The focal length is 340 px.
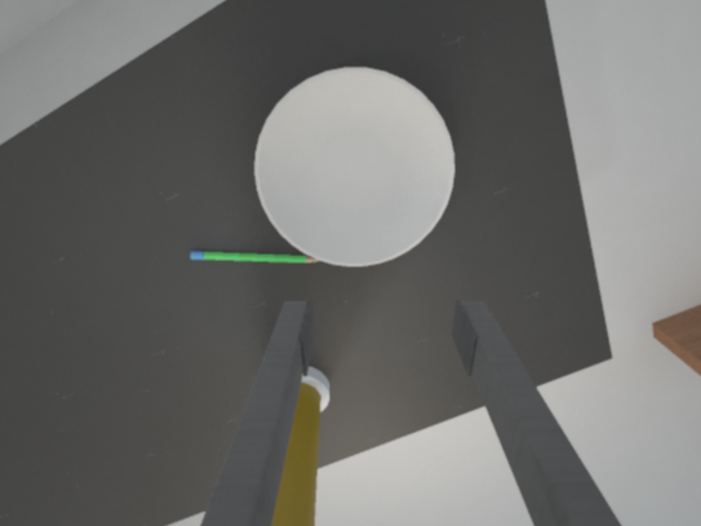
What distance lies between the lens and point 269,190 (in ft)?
1.054

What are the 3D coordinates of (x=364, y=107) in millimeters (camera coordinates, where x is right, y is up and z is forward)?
(14, 143, 307)

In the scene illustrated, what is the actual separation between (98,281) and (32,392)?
8.76 inches

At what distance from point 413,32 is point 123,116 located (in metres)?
0.274

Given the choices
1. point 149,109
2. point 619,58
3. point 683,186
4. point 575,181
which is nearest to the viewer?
point 149,109

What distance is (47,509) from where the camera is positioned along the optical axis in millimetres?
616

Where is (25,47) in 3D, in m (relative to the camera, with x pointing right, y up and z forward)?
(-0.826, 0.550, 0.879)

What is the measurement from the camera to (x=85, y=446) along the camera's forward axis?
0.540 m

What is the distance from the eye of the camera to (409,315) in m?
0.439

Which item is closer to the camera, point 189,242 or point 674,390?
point 189,242

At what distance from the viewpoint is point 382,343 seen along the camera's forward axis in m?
0.460

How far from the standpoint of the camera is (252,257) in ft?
1.253

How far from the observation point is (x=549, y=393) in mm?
1594

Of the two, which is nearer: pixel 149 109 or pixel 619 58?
pixel 149 109

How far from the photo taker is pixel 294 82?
304 mm

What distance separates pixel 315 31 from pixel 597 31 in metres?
1.025

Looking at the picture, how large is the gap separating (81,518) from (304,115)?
0.798 metres

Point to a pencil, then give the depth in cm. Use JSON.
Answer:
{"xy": [251, 257], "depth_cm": 38.2}

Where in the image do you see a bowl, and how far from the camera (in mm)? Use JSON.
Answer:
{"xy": [354, 167], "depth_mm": 339}
